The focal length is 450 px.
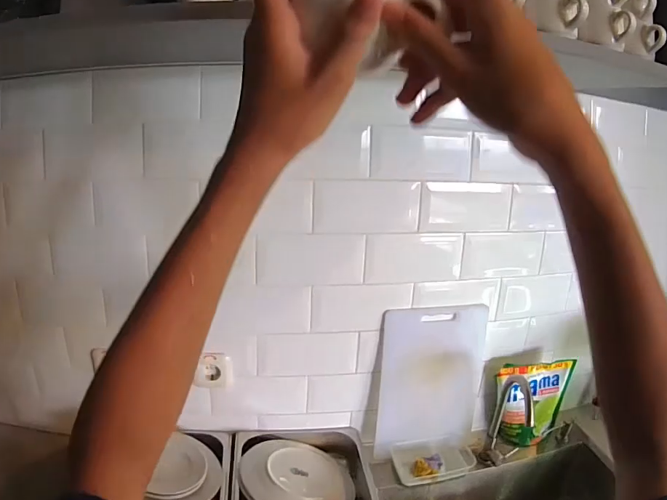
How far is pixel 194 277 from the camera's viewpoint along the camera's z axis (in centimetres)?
24.6

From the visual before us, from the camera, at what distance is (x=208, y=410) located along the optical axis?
87.8 centimetres

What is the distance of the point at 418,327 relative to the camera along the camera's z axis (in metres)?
0.887

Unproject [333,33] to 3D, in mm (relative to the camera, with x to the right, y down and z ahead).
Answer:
(2, -116, 221)

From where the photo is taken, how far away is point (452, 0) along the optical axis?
0.689ft

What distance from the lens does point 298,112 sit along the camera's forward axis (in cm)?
24.2

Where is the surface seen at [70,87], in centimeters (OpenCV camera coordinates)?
(-46.3, -28.4, 65.7)

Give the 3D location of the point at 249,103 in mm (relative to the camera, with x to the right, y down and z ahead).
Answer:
(-48, -85, 250)

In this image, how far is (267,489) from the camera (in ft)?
2.384

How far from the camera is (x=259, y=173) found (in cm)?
25.0

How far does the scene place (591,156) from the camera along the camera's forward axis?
18.9 centimetres

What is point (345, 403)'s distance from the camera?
921mm
